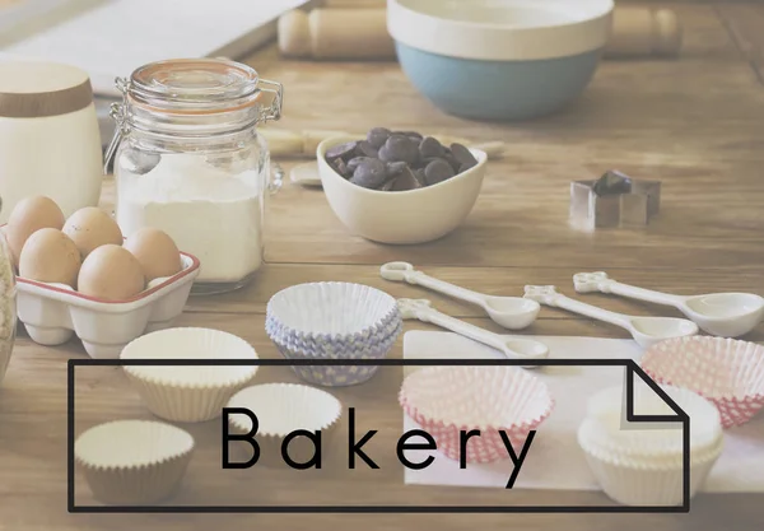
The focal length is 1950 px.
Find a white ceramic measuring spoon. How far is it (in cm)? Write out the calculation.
Position in the image: (693, 307)
Opposite edges: (573, 279), (762, 320)
Span in the image = √((762 - 573)² + (320 - 279)²) = 193 px
Actual span ≈ 12.9 cm
Distance from the camera = focal length × actual span / span in the image = 1950 × 12.9 / 193 = 130.3 cm
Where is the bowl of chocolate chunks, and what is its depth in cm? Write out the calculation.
Position in the image: (400, 185)
Opposite edges: (321, 177), (479, 191)
Span in the image = √((479 - 321)² + (191 - 177)²) = 159 px
Actual span ≈ 11.4 cm
Distance from the camera = focal length × actual span / span in the image = 1950 × 11.4 / 159 = 139.8 cm
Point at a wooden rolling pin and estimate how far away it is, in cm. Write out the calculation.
Position in the image: (378, 42)
Opposite edges: (279, 35), (680, 35)
Span in the image = 680 - 279 = 401 px
Actual span ≈ 40.1 cm
Distance from the camera = focal length × actual span / span in the image = 1950 × 40.1 / 401 = 195.0 cm
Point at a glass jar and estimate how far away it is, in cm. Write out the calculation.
Position in the image: (198, 163)
Opposite edges: (177, 61), (220, 290)
Span in the image = √((220 - 177)² + (290 - 61)²) = 233 px
Actual span ≈ 15.8 cm
Distance from the camera = focal length × actual span / span in the image = 1950 × 15.8 / 233 = 132.2 cm
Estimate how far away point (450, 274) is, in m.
1.372
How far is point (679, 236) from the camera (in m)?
1.456
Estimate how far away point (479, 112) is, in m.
1.714
